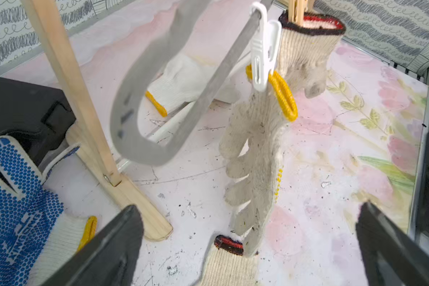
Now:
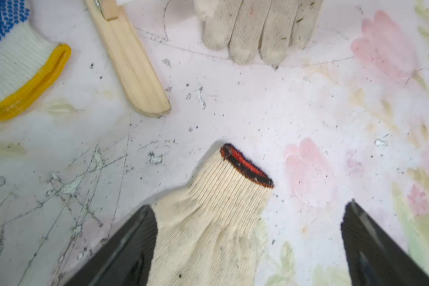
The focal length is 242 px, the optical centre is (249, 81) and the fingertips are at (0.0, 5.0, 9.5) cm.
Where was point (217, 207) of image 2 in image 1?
[224, 285]
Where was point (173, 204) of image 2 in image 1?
out of view
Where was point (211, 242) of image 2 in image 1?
out of view
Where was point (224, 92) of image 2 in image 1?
[206, 199]
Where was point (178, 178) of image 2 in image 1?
[191, 277]
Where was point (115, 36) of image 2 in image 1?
[123, 194]
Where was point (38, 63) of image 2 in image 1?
[78, 237]
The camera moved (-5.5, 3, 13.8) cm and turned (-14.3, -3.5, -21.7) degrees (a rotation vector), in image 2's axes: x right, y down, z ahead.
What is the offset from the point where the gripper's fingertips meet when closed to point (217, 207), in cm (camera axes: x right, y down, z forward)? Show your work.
In image 1: (224, 285)
Lens distortion: small, but non-square pixels can throw off triangulation
Depth by eye ≈ 21.5 cm
Right of the camera ≈ -2.8 cm
Down from the camera ≈ 10.5 cm
From the fingertips = (right, down, depth) - fingertips = (-2.8, 10.5, 21.5) - (0.0, 5.0, 9.5) = (-2.8, 5.5, 12.0) cm
Between the fingers? no
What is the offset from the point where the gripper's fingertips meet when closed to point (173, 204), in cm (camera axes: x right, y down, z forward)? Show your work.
In image 1: out of view, so can't triangulate
Depth by eye ≈ 20.3 cm
Right of the camera ≈ -6.3 cm
Down from the camera ≈ 9.7 cm
From the fingertips = (right, down, depth) - fingertips = (-6.3, 9.7, 20.3) - (0.0, 5.0, 9.5) = (-6.3, 4.7, 10.8) cm
Between the fingers? no
